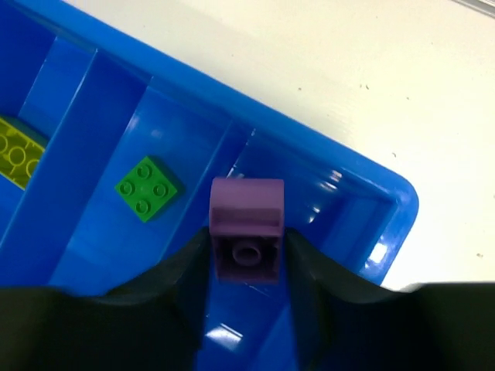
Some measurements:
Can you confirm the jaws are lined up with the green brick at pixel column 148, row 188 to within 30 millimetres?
Nope

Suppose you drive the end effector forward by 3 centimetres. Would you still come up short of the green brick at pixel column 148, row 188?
Yep

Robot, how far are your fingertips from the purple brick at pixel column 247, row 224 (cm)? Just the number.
2.1

